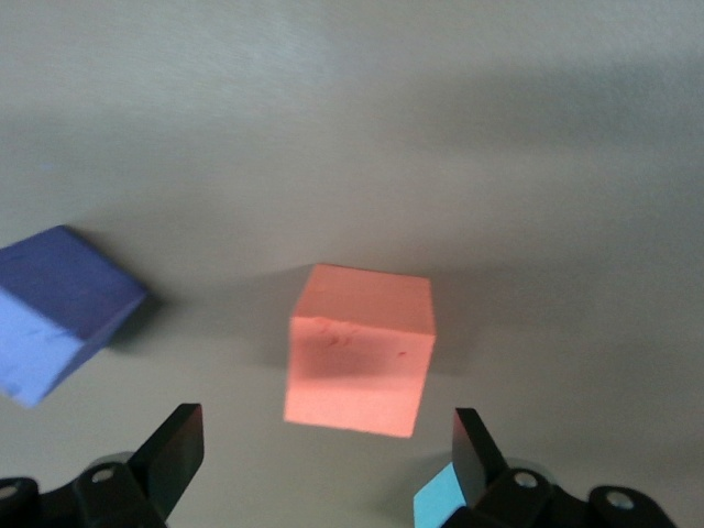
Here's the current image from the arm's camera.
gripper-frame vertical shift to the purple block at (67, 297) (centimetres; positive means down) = -4.3
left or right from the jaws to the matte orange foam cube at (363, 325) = right
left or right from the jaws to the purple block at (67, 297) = left
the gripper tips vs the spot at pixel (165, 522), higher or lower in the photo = higher
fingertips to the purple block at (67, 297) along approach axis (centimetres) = 5.6
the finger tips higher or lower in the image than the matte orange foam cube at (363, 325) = lower
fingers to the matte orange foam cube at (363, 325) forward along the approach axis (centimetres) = 2.3
